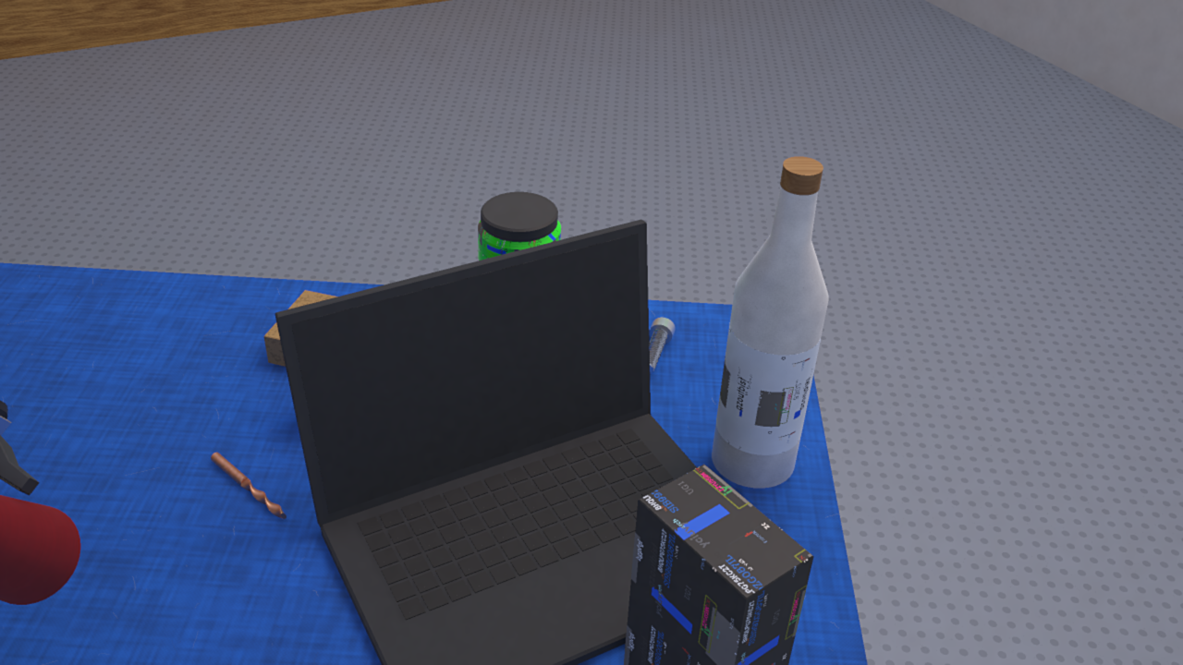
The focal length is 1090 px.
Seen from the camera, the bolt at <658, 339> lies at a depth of 1.11 meters.
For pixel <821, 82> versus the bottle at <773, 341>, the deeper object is pixel <821, 82>.
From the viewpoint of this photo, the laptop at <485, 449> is 0.95 meters away.
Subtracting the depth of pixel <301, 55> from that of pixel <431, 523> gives -3.11 meters.
